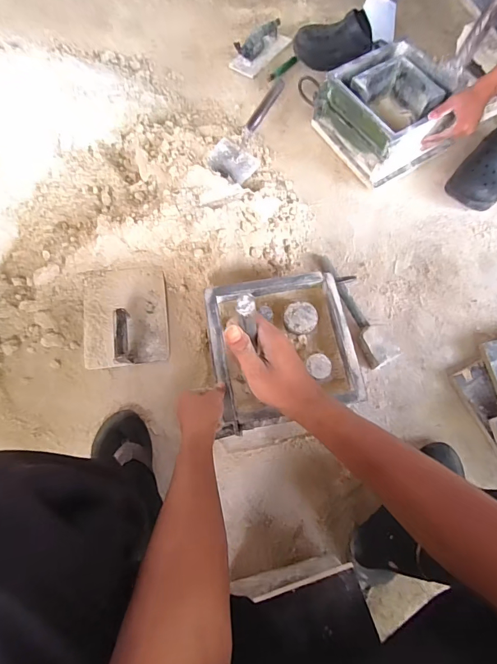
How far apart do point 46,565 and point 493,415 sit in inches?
30.07

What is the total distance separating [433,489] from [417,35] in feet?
4.179

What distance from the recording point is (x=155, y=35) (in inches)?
41.65

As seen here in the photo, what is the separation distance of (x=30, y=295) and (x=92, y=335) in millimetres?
154

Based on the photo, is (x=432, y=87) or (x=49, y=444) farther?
(x=432, y=87)

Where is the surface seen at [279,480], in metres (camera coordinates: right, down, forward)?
(0.056, 0.273, 0.694)

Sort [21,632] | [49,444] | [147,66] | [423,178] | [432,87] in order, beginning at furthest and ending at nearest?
[147,66], [423,178], [432,87], [49,444], [21,632]

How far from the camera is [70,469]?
32.5cm

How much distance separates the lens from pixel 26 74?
71.4 cm

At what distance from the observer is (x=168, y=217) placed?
74.9cm

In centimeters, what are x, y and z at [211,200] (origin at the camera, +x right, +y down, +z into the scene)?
(-7.6, -27.1, 77.9)

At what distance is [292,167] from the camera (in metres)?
0.889

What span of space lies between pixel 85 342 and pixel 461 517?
68.0 centimetres

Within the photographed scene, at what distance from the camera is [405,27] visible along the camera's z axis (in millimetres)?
1066

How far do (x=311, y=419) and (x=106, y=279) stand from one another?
0.574m

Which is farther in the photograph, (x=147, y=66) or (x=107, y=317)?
(x=147, y=66)

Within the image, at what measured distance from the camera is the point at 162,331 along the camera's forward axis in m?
0.767

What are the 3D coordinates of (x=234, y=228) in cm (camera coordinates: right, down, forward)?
(-2.8, -20.8, 75.6)

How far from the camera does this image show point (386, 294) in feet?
2.658

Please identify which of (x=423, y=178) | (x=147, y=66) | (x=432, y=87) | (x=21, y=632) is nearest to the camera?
(x=21, y=632)

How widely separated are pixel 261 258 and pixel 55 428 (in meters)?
0.520

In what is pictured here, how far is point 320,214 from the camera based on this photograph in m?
0.855
